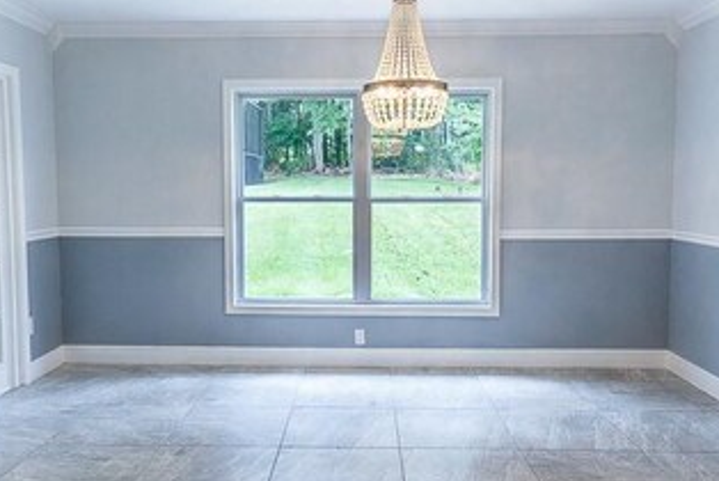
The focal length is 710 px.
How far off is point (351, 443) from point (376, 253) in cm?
188

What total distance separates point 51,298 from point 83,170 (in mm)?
972

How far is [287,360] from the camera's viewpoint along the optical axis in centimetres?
537

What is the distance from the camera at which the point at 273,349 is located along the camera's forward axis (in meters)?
5.39

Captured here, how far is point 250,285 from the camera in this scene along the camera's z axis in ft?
17.9

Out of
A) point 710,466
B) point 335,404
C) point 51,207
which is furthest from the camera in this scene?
point 51,207

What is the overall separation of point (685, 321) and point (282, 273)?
2.93 m

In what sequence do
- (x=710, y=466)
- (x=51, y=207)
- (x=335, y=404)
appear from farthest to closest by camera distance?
(x=51, y=207) > (x=335, y=404) > (x=710, y=466)

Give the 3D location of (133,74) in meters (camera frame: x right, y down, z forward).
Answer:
(-1.64, -1.21, 5.24)

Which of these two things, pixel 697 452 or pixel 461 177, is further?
pixel 461 177

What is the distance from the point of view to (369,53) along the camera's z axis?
16.9 feet

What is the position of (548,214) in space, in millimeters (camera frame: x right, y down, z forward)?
(1397, -192, 5249)

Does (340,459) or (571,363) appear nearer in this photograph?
(340,459)

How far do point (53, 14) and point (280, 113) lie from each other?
1671 mm

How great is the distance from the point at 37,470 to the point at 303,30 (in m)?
3.31

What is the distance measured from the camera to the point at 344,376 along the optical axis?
16.7 ft

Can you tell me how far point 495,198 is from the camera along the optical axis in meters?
5.25

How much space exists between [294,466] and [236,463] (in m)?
0.29

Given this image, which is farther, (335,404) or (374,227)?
(374,227)

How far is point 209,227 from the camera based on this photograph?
5.34 m

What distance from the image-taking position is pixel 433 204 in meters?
5.36

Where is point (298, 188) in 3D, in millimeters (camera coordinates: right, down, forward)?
(-455, -385, 5387)

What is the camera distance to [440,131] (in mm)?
5318
